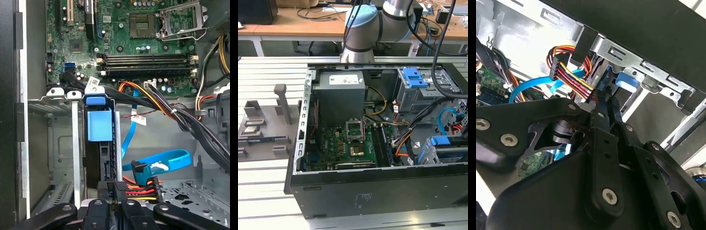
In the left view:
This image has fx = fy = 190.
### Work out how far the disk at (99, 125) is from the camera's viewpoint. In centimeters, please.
16.3 cm

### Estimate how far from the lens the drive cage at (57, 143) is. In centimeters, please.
30.8 cm

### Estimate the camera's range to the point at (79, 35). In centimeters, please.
30.9 cm

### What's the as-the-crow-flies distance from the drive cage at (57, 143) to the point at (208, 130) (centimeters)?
22.1 cm

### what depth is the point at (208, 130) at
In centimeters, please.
23.9 cm

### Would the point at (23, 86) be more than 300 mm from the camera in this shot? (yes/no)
no

